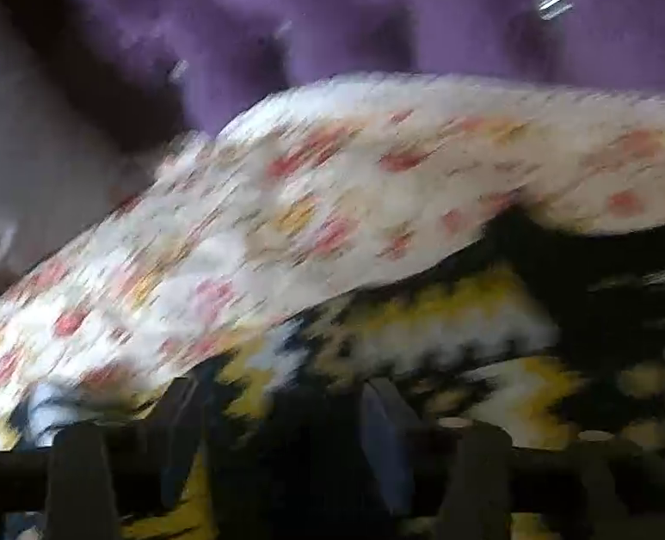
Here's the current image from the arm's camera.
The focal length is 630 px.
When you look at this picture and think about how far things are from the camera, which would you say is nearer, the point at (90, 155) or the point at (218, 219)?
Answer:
point at (218, 219)
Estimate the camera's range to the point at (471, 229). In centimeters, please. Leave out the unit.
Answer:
24.9
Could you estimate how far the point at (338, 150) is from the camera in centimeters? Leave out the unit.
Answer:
33.2
